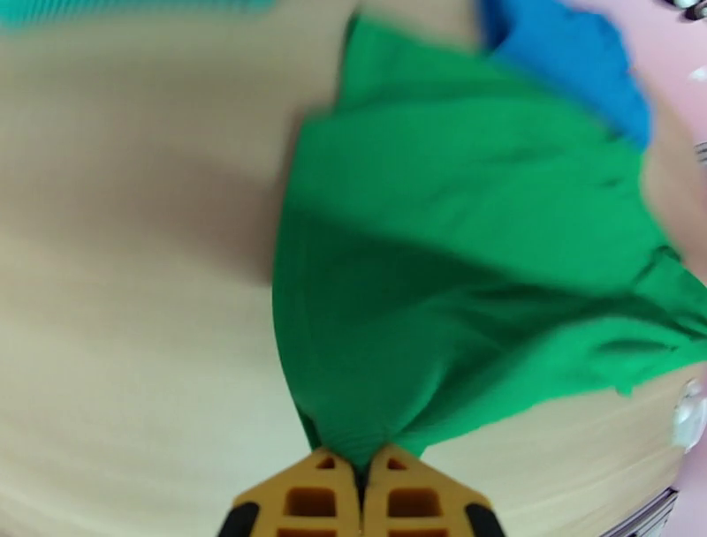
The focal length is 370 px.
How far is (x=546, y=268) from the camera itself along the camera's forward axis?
0.889ft

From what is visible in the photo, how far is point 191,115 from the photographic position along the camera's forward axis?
19.9 cm

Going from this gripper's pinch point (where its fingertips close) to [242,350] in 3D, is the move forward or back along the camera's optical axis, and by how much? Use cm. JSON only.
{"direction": "forward", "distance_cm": 11.3}

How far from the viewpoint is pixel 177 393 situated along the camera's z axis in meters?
0.190

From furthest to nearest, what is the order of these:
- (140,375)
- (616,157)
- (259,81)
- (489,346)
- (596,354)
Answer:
(616,157) > (596,354) > (489,346) > (259,81) > (140,375)

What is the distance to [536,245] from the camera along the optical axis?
0.267 m

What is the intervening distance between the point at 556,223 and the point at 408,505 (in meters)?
0.272

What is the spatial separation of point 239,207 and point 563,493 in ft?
1.273

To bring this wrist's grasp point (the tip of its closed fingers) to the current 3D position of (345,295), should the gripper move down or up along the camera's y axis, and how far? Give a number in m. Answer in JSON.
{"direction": "up", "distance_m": 0.037}

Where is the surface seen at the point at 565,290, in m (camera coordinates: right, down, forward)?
(0.176, 0.012, 0.279)

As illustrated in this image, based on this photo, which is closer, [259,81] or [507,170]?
[259,81]

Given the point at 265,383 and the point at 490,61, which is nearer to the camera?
the point at 265,383

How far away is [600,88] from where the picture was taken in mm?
267

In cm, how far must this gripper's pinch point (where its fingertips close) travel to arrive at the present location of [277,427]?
13.4

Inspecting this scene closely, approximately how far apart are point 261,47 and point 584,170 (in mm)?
293

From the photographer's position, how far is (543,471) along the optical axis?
270mm

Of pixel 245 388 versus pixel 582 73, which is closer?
pixel 245 388

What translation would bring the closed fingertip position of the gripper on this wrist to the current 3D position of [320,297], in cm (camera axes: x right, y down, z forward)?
(-2.4, -3.6, 12.6)

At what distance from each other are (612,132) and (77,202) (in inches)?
18.74

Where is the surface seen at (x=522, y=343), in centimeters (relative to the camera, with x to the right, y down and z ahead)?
(12.1, 4.9, 25.1)

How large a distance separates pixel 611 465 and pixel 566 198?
314 mm

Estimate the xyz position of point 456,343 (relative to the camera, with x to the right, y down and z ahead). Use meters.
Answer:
(0.065, 0.044, 0.238)

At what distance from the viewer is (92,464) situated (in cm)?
16.6

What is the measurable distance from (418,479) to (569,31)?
43.3 cm

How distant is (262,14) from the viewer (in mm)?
213

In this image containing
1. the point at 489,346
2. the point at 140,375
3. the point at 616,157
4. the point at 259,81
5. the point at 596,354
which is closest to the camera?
the point at 140,375

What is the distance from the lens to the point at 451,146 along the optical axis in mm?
244
